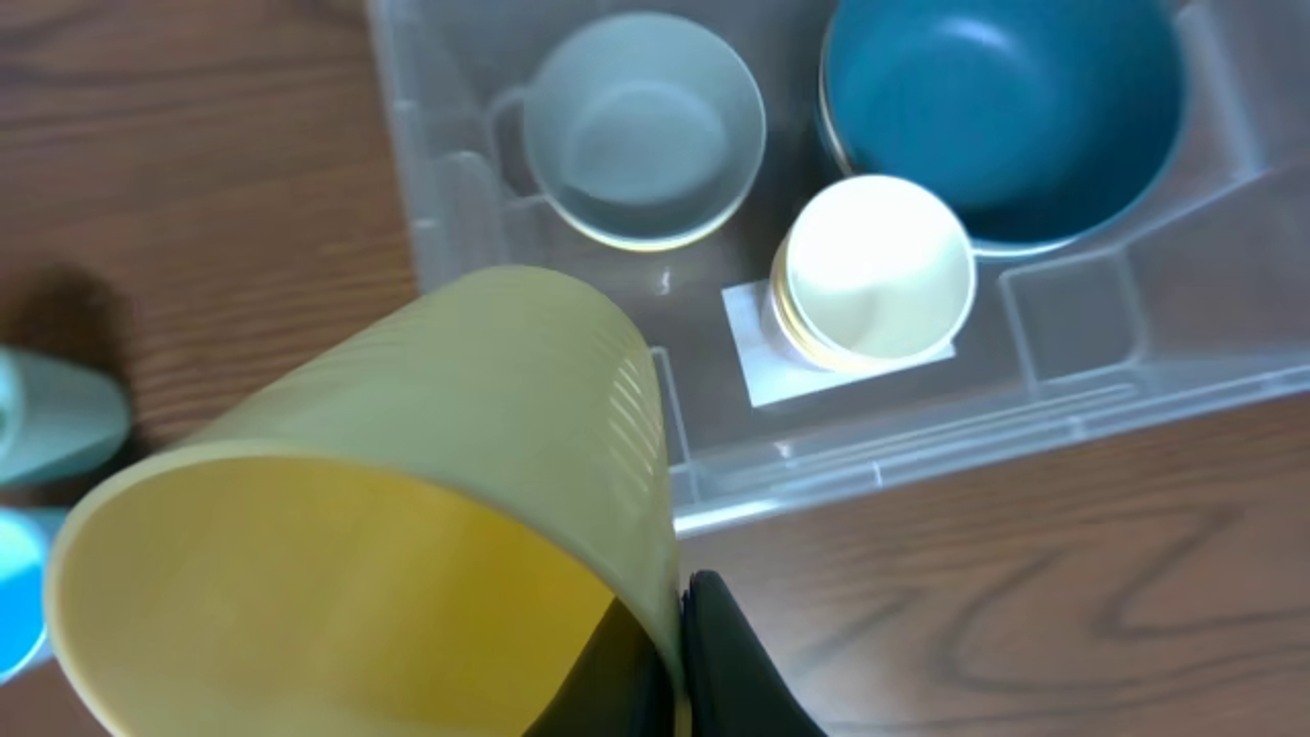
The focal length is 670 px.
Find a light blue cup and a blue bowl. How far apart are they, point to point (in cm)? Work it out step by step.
Light blue cup: pixel (29, 525), depth ≈ 31.3 cm
Blue bowl: pixel (1008, 101), depth ≈ 36.4 cm
Gap across the image ≈ 53.9 cm
Depth gap = 36.4 - 31.3 = 5.1 cm
Straight-line distance = √(gap across the image² + depth gap²) = √(53.9² + 5.1²) = 54.1 cm
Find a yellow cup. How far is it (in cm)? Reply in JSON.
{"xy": [348, 572], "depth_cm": 12.5}
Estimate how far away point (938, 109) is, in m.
0.367
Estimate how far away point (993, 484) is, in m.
0.383
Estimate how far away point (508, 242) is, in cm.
39.5
